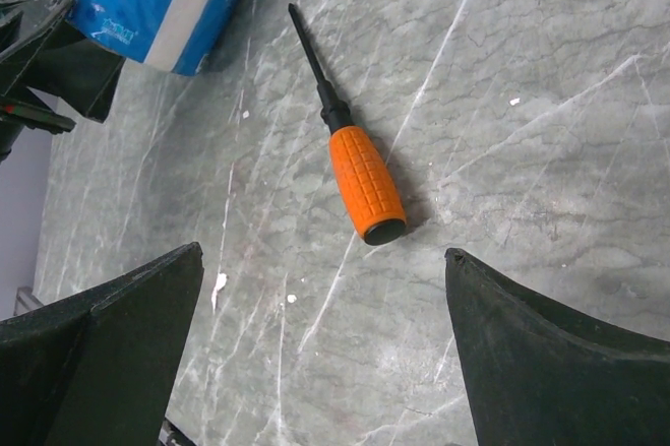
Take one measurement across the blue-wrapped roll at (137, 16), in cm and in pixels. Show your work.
Actual span ≈ 10.6 cm
Opposite edges: (70, 16), (229, 16)
Span in pixels = 229 − 70 = 159 px
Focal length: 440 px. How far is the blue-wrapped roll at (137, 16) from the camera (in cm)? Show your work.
Depth = focal length × actual span / span in pixels = 440 × 10.6 / 159 = 29.3 cm
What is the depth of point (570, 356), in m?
0.068
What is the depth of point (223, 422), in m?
0.315
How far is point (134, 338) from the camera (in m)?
0.102
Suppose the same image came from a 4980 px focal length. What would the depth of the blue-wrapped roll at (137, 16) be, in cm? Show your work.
Depth = focal length × actual span / span in pixels = 4980 × 10.6 / 159 = 332.0 cm
